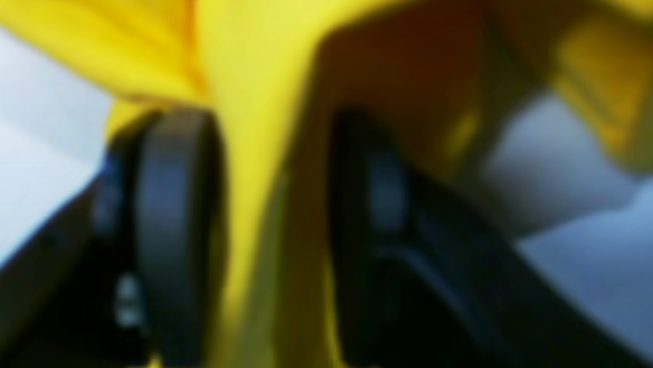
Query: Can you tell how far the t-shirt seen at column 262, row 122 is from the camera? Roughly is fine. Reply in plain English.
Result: The camera sees the t-shirt seen at column 262, row 122 at a depth of 9 centimeters.
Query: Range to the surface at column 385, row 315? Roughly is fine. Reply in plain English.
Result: The image puts the surface at column 385, row 315 at a depth of 9 centimeters.
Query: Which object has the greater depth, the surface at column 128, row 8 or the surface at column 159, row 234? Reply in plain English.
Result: In terms of distance to the camera, between the surface at column 128, row 8 and the surface at column 159, row 234 the larger belongs to the surface at column 128, row 8.
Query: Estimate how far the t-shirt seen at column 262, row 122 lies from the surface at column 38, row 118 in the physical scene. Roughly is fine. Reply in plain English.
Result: A string stretched from the surface at column 38, row 118 to the t-shirt seen at column 262, row 122 would measure 8 centimeters.
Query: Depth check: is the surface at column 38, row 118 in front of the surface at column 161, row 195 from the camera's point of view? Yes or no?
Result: No
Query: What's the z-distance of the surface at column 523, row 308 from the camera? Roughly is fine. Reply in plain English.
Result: The image puts the surface at column 523, row 308 at a depth of 7 centimeters.
